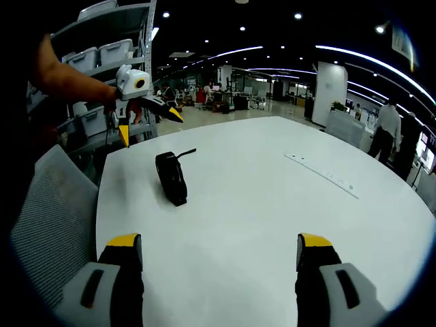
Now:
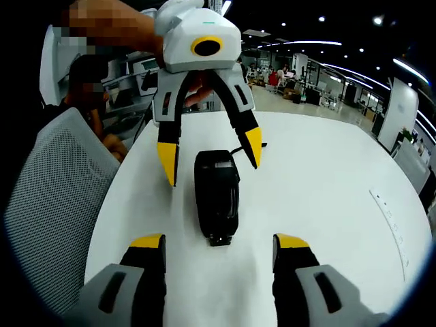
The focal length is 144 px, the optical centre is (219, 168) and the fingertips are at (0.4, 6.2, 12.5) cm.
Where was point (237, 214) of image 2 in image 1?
[184, 183]
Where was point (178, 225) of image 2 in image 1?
[152, 204]
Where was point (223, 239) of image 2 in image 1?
[181, 198]
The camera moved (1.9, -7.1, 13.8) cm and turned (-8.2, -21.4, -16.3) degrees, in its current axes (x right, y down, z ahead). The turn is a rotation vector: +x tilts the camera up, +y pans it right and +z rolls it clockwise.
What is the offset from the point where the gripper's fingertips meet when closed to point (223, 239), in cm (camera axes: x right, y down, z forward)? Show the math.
In image 1: (181, 198)
Lens distortion: too large to triangulate
Estimated depth: about 14.8 cm
Right of the camera: about 0.4 cm
Down from the camera: about 7.9 cm
From the fingertips = (right, down, depth) - fingertips = (0.4, 7.9, 14.8) - (0.4, 6.2, 12.5) = (0.0, 1.7, 2.3) cm
Would the fingertips close on that exact spot? no
